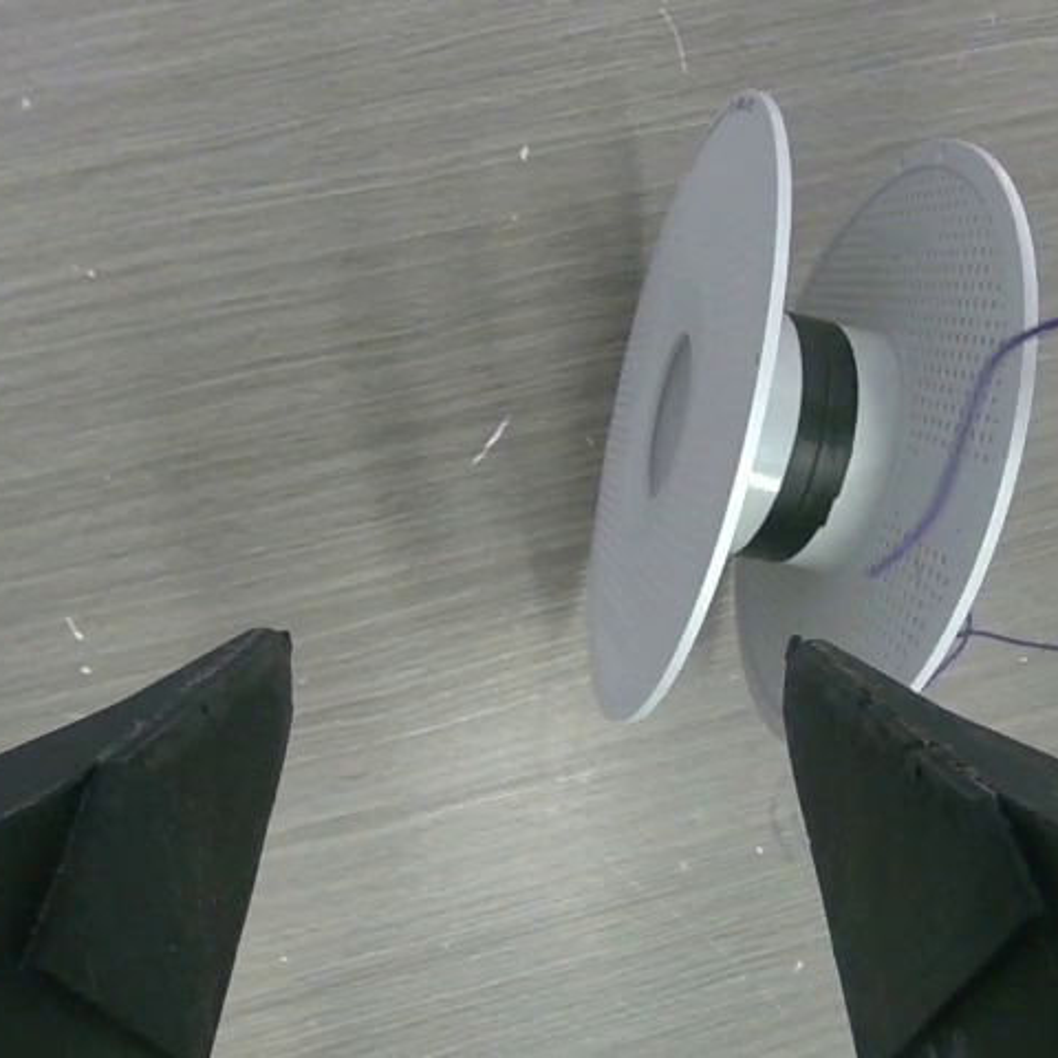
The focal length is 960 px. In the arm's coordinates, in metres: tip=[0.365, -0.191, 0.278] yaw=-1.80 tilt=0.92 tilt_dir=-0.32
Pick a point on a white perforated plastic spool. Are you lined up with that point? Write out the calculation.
White perforated plastic spool: at (924, 276)
Where the gripper would land, going straight down: (470, 601)
Gap right in the picture ≈ 0.124 m
Gap up in the picture ≈ 0.097 m
Picture right, in the arm's axes = (cos(yaw), sin(yaw)) = (cos(-1.80), sin(-1.80)) = (-0.227, -0.974)
Picture up, in the arm's axes = (-sin(yaw), cos(yaw)) = (0.974, -0.227)
Move = gap right × picture right + gap up × picture up = 0.124 × (-0.227, -0.974) + 0.097 × (0.974, -0.227) = (0.066, -0.143) m
Goal = tip + move = (0.365, -0.191) + (0.066, -0.143) = (0.431, -0.334) m
Distance to move = √(0.066² + (-0.143)²) = 0.157 m
Lined up (within 0.02 m)? 0.157 ≥ 0.02, so no
